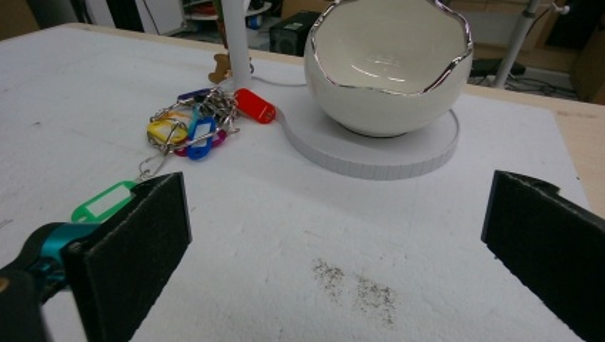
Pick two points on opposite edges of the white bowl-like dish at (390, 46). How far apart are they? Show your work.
Physical span ≈ 12.3 cm
Opposite edges: (306, 68), (470, 68)
Span in the image = 470 - 306 = 164 px
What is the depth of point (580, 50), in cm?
198.3
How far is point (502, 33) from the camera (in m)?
1.842
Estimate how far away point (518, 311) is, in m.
0.169
